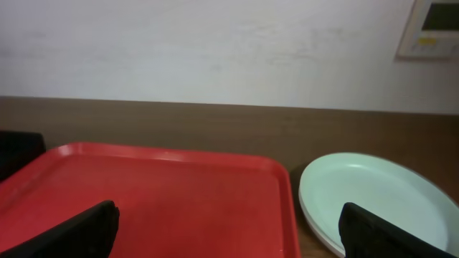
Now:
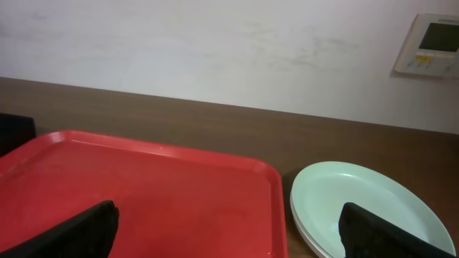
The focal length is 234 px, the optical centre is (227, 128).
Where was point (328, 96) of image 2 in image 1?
[331, 87]
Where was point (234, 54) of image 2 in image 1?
[233, 53]
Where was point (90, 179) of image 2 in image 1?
[100, 189]
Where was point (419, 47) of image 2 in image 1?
[422, 29]
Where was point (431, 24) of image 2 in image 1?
[432, 3]
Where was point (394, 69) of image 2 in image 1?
[398, 53]
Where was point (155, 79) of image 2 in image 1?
[157, 85]
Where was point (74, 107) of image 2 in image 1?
[81, 119]
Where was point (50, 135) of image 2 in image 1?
[59, 149]
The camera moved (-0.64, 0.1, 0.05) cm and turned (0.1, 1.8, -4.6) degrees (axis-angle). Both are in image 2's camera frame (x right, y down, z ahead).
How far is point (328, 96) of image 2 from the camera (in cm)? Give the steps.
In image 1: (331, 87)
Lens distortion: small
With the camera's turn undone = (331, 87) rotated by (-0.1, -1.8, 4.6) degrees = (325, 96)
Shift in x = 325 - 328 = -3 px, too small to triangulate
Depth ≈ 59.7 cm
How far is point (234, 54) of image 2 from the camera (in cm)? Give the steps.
In image 1: (233, 53)
Lens distortion: small
With the camera's turn undone = (233, 53) rotated by (-0.1, -1.8, 4.6) degrees = (232, 54)
Shift in x = 232 - 234 = -2 px, too small to triangulate
Depth ≈ 57.1 cm
